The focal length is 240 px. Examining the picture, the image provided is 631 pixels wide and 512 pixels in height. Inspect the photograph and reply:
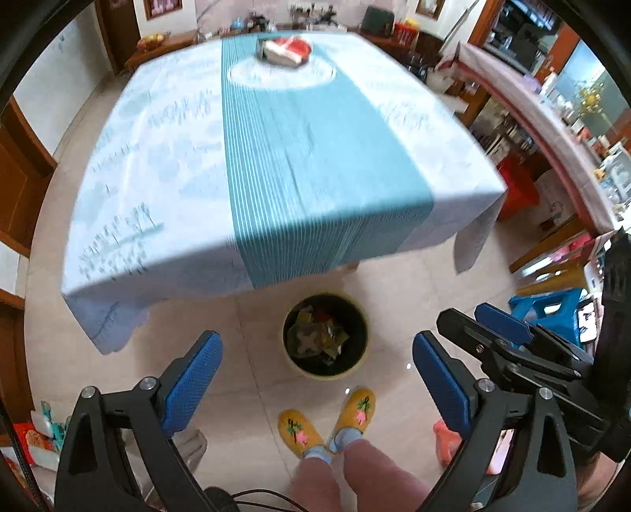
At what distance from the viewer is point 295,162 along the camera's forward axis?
0.811 ft

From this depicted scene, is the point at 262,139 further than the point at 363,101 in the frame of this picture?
No

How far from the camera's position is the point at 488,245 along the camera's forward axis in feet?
3.379

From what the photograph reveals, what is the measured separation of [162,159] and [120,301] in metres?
0.181

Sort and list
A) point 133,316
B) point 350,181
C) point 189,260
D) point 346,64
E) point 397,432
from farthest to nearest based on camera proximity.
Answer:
point 397,432 → point 346,64 → point 133,316 → point 350,181 → point 189,260

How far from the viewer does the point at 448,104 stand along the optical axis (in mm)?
1554

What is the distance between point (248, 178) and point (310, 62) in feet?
1.117

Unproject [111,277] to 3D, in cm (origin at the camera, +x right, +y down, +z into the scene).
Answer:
(-20.6, 1.1, 18.3)

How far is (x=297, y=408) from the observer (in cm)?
71.7

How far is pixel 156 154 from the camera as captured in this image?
0.779 ft

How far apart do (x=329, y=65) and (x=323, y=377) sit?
2.273ft

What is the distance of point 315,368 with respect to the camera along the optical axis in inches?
26.46

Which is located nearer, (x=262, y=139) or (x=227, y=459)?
(x=262, y=139)

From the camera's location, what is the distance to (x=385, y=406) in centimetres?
73.8

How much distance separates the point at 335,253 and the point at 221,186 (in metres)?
0.156

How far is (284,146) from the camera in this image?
25.5 cm

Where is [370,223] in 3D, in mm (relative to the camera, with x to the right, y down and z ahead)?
(60, -46, 253)

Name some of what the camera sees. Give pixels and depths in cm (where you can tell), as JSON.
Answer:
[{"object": "red-and-white packet", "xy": [285, 49]}, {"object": "table", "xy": [275, 157], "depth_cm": 24.8}, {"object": "round yellow-rimmed bin", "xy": [325, 336], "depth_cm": 68.1}]
